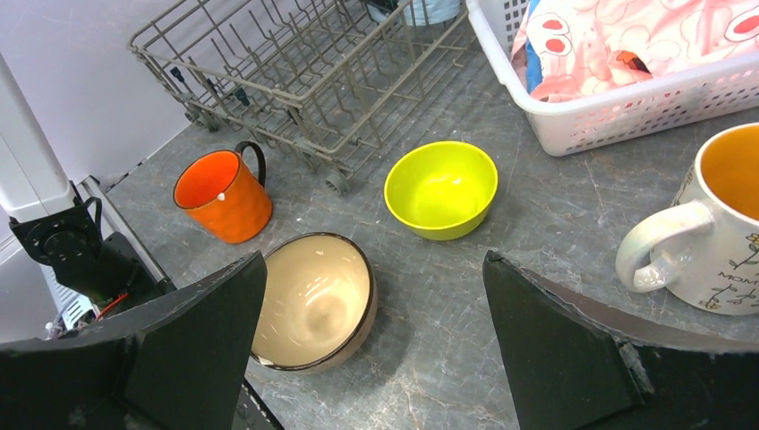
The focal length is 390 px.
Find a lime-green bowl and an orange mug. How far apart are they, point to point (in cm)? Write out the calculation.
Lime-green bowl: pixel (441, 183), depth ≈ 43.5 cm
Orange mug: pixel (241, 199), depth ≈ 44.6 cm
Difference in the image plane ≈ 23.0 cm
Depth difference = 44.6 − 43.5 = 1.1 cm
Straight-line distance = √(difference in the image plane² + depth difference²) = √(23.0² + 1.1²) = 23.0 cm
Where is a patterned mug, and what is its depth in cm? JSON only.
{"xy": [696, 237], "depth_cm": 25.1}
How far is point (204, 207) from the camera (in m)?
0.422
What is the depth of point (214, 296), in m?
0.103
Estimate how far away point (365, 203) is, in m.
0.468
